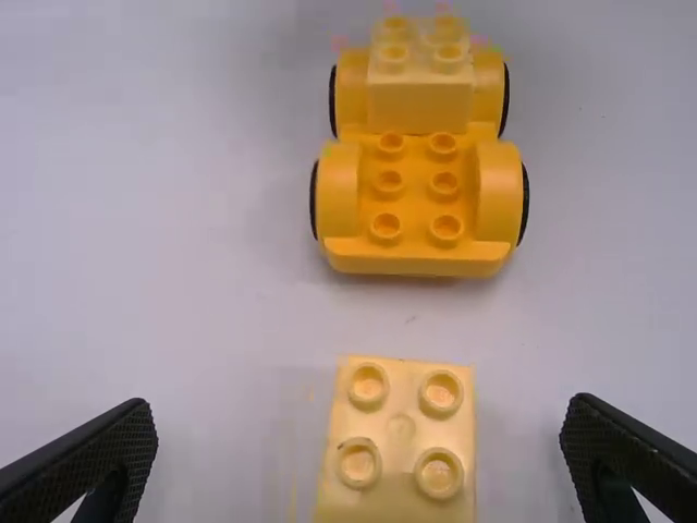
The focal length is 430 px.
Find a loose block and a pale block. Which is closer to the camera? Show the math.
Loose block: pixel (400, 441), depth ≈ 9.2 cm
Pale block: pixel (418, 92), depth ≈ 12.7 cm
Compare the depths: 9.2 < 12.7
Closer to the camera: loose block
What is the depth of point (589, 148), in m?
0.159
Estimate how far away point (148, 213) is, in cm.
15.5
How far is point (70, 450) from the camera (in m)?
0.069
